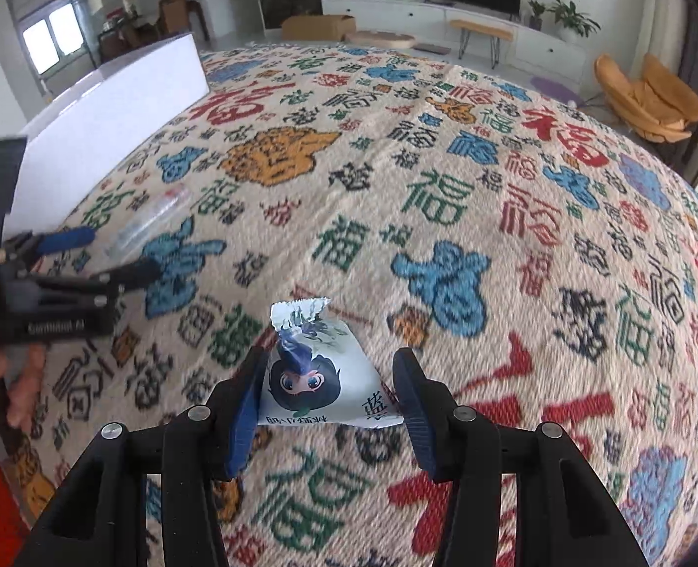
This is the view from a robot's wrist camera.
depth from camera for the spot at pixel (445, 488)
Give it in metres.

0.108 metres.

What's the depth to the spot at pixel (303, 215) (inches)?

7.7 inches.

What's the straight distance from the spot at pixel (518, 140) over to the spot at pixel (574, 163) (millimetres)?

65 millimetres.

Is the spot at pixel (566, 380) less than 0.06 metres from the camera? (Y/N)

N.

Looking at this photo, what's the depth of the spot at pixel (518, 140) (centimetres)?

24.4 centimetres.

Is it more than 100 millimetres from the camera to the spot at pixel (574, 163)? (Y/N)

Y.

